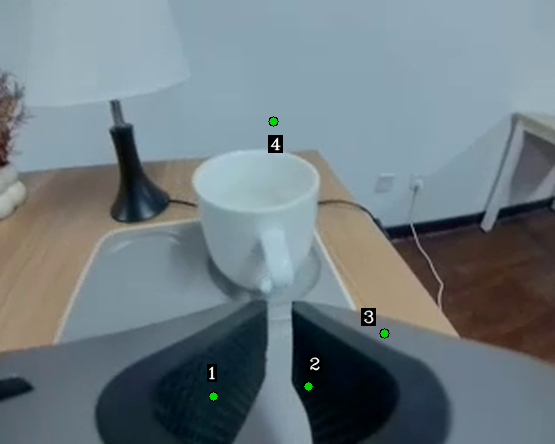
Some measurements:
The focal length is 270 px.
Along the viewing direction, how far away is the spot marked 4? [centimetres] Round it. 96
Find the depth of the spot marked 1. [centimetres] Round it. 7
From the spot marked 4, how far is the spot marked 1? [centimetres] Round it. 99
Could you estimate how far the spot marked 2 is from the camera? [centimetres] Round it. 8
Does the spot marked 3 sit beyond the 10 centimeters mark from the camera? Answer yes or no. no
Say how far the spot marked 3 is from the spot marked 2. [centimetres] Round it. 3
